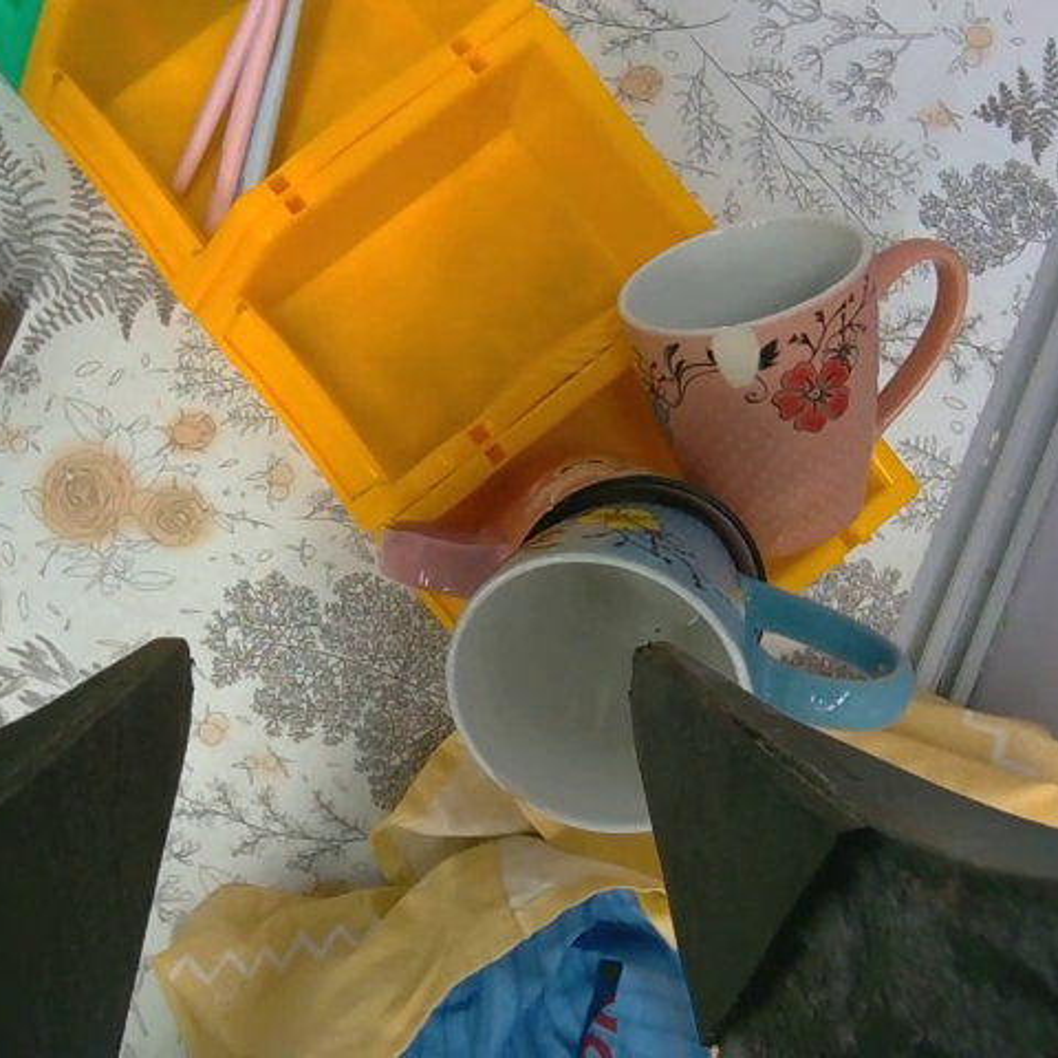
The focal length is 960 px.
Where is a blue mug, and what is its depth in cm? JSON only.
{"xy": [565, 649], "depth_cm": 27.6}
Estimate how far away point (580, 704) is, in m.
0.273
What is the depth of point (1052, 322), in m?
0.461
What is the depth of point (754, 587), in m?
0.306
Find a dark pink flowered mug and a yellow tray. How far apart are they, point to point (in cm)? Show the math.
Dark pink flowered mug: at (772, 446), depth ≈ 30.8 cm
Yellow tray: at (402, 281), depth ≈ 43.5 cm
Gap in the image plane ≈ 15.0 cm
Depth gap = 43.5 - 30.8 = 12.7 cm
Distance = √(gap in the image plane² + depth gap²) = √(15.0² + 12.7²) = 19.7 cm
